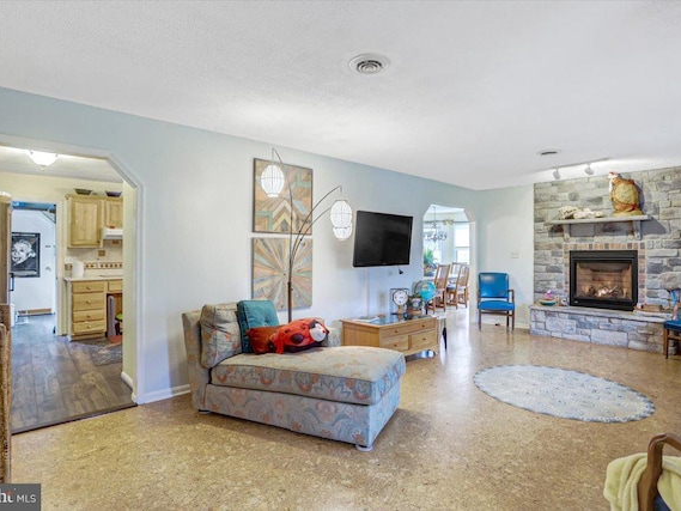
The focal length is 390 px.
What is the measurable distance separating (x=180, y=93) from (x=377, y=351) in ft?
8.03

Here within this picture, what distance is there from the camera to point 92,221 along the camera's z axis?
5.96 m

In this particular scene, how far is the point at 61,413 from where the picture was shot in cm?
307

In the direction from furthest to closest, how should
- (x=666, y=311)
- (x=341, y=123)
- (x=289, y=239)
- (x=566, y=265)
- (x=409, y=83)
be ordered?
(x=566, y=265)
(x=666, y=311)
(x=289, y=239)
(x=341, y=123)
(x=409, y=83)

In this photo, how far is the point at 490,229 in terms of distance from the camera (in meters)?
7.06

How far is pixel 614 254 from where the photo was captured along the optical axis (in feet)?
18.7

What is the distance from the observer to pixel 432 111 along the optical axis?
10.4ft

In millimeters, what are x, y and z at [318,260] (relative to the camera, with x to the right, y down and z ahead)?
(-254, 56, 4590)

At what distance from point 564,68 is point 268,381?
284 cm

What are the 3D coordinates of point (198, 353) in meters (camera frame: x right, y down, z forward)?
(-1.12, 0.77, 3.06)

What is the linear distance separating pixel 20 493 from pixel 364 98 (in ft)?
9.69

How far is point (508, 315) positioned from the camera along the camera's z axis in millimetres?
6308

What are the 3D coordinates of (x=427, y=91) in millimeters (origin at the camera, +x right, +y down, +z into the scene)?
(623, -1169, 2766)

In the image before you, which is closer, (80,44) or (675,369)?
(80,44)

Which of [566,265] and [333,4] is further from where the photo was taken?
[566,265]

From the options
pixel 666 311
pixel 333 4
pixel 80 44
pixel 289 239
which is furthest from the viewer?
pixel 666 311

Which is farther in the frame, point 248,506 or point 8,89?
point 8,89

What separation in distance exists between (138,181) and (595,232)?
20.2ft

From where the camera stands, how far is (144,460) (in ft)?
7.87

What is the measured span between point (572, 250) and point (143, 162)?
6069 mm

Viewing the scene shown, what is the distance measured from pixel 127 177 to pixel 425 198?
13.7 ft

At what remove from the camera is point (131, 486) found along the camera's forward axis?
2.13m

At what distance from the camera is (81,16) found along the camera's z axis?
6.29ft
